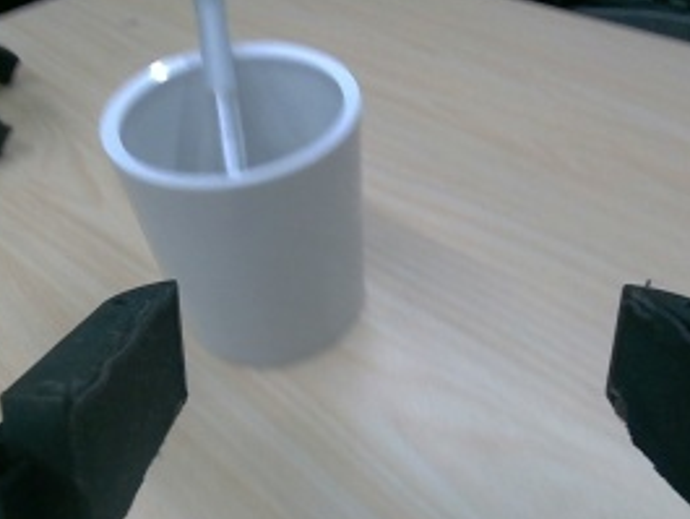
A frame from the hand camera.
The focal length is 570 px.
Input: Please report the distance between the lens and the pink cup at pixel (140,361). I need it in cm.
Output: No pink cup in view, so I can't say.
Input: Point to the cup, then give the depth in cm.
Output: (243,209), 17.2 centimetres
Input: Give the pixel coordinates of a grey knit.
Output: There isn't a grey knit in this view.
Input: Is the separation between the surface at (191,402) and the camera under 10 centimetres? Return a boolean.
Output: False
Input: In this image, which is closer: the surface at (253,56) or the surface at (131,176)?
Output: The surface at (131,176).
